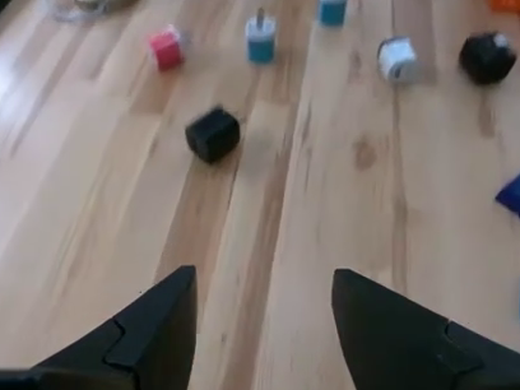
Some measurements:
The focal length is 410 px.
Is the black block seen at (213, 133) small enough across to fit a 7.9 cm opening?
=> yes
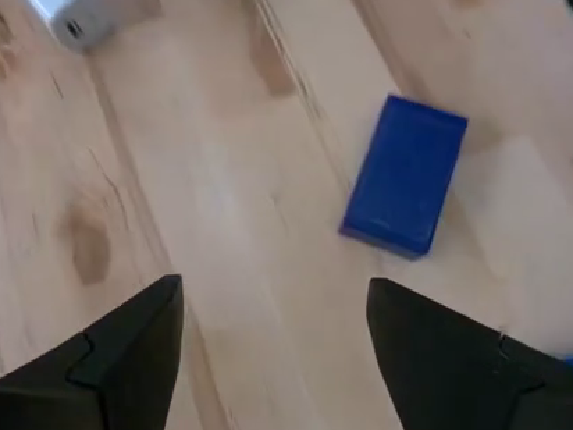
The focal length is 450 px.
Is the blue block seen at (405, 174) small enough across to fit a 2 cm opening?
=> no
